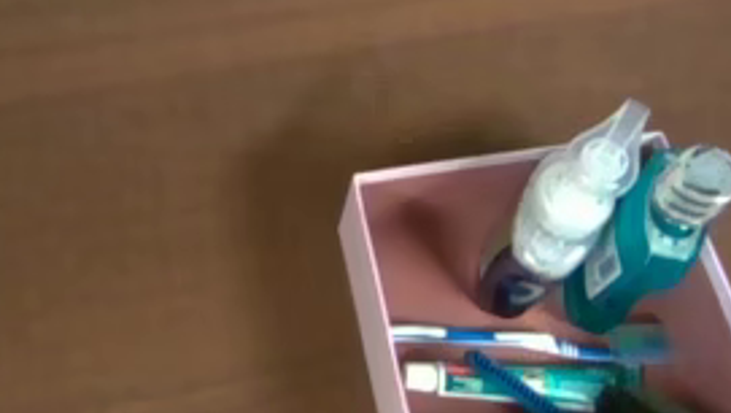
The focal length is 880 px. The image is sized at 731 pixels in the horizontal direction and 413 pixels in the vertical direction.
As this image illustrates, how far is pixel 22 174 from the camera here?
61.6 cm

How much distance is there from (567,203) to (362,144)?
0.625 ft

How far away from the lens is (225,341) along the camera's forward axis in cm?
58.9

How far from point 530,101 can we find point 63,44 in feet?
1.19

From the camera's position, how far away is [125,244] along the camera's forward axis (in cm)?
60.5

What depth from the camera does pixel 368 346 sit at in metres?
0.57

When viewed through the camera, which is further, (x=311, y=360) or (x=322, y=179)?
(x=322, y=179)

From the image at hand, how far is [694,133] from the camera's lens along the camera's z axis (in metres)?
0.69

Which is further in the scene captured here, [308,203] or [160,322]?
[308,203]

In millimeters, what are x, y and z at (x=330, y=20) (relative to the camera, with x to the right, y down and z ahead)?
(-29, -148, 695)

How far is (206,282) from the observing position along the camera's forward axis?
60.3 centimetres

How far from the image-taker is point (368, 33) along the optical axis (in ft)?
2.28

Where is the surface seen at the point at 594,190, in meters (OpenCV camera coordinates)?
(0.116, -0.010, 0.494)

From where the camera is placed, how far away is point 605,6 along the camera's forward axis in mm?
727

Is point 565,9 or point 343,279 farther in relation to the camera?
point 565,9

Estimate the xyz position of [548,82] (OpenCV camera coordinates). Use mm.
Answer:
(133, -95, 693)

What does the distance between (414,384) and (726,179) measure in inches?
8.83

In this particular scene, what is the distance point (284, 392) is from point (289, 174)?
15.6cm

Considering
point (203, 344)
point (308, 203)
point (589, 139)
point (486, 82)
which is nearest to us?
point (589, 139)

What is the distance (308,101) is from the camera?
66.5 cm

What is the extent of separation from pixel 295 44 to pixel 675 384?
1.140 ft

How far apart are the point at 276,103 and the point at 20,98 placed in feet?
0.65

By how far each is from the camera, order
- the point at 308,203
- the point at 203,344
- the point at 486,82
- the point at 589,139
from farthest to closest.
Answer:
the point at 486,82, the point at 308,203, the point at 203,344, the point at 589,139
